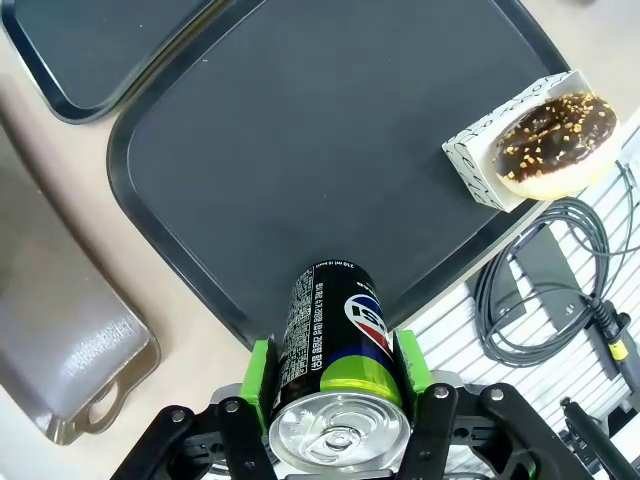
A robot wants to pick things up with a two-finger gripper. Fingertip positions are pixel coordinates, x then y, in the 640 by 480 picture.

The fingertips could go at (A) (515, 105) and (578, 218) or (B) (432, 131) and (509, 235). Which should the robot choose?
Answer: A

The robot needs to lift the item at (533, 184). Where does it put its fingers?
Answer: [[570, 63], [616, 165]]

